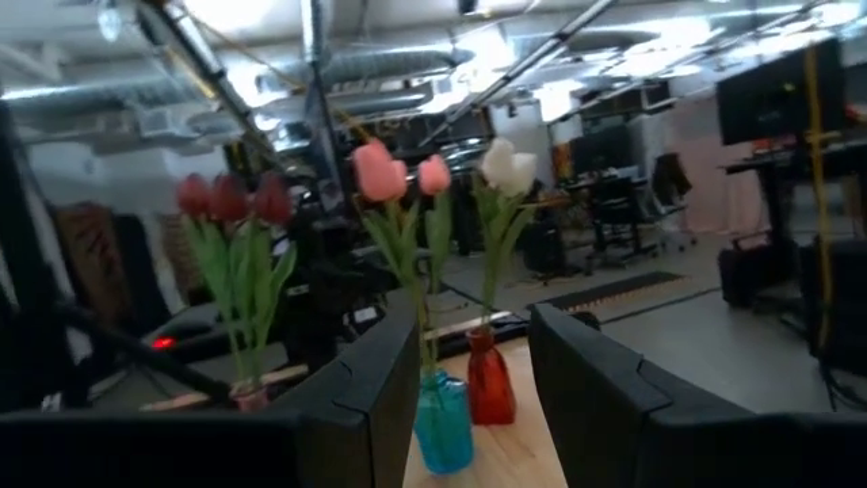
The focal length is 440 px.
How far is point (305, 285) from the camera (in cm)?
56.1
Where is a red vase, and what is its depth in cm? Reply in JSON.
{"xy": [489, 377], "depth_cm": 52.1}
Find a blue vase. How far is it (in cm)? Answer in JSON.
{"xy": [445, 420], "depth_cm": 44.0}
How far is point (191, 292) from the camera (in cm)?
522.0
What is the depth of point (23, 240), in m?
0.598
